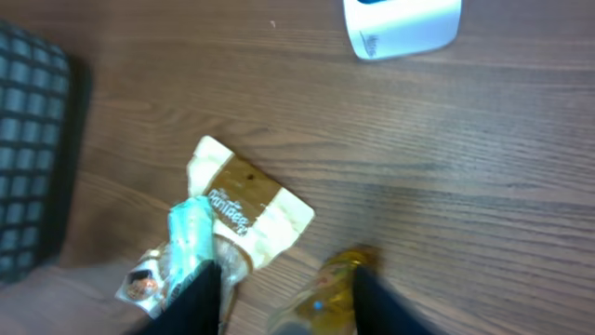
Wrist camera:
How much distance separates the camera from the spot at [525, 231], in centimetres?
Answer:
24.8 cm
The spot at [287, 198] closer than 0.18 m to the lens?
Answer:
no
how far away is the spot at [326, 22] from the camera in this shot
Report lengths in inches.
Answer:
12.7 in
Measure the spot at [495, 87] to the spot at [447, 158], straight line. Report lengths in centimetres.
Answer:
7.3 cm
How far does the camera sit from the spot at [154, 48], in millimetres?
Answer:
417 mm
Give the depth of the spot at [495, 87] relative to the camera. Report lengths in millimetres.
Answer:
262 mm
